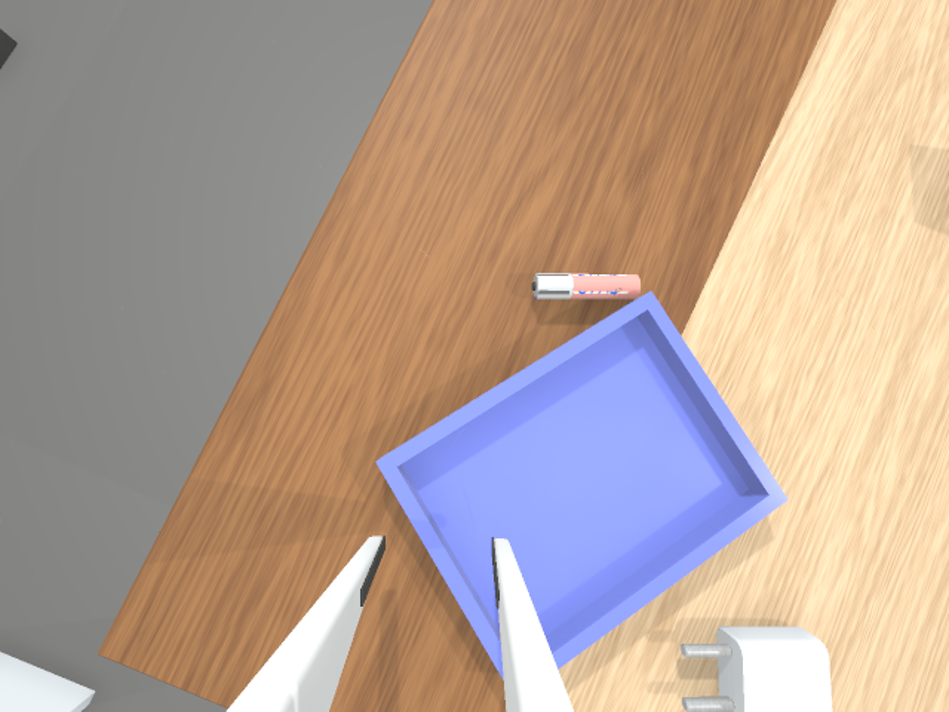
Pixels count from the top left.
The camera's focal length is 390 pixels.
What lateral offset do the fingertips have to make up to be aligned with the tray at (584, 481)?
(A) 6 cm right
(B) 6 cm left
(A) 6 cm right
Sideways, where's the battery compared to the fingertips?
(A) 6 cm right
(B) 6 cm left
(A) 6 cm right
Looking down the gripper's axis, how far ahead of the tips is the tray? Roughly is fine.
2 cm
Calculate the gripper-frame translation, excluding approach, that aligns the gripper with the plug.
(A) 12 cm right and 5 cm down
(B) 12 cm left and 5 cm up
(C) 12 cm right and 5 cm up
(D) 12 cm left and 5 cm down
(A) 12 cm right and 5 cm down
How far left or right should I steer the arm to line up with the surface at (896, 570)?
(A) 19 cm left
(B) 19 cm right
(B) 19 cm right
